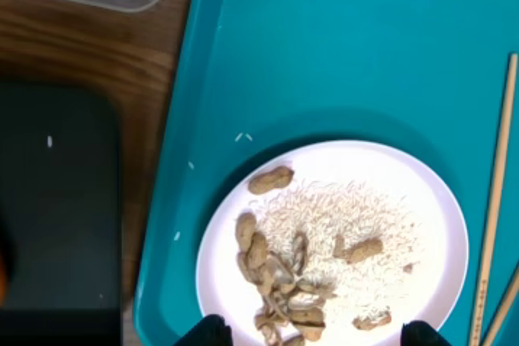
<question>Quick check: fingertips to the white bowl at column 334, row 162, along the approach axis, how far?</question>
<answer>8.3 in</answer>
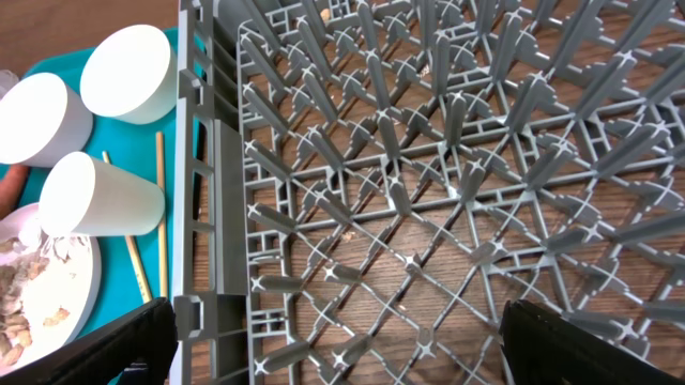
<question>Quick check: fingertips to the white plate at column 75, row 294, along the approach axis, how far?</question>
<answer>8.4 in</answer>
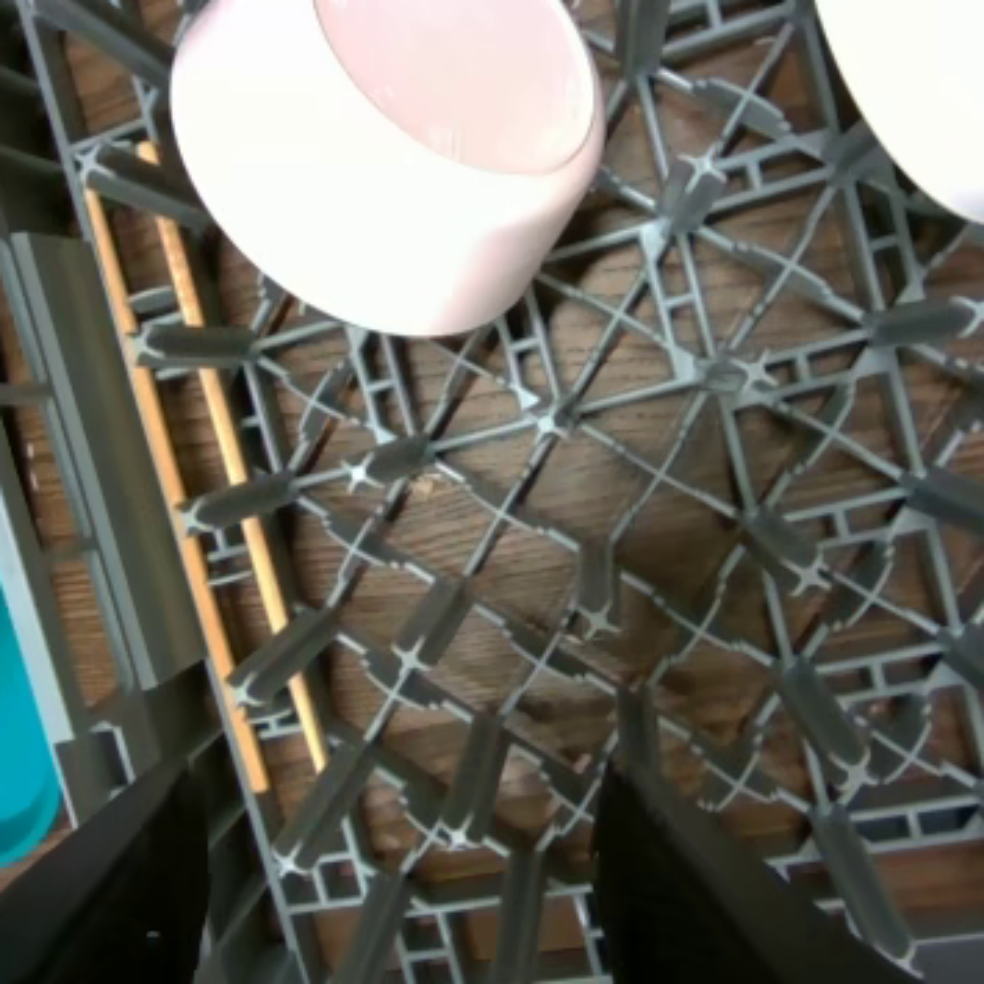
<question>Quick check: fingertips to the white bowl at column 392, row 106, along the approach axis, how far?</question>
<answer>5.9 in</answer>
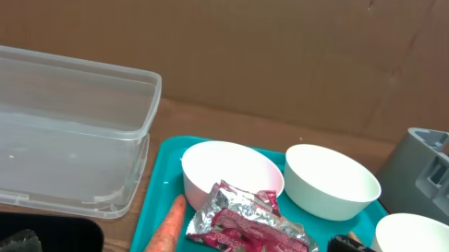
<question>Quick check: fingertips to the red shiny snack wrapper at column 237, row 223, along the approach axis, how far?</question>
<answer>5.5 in</answer>
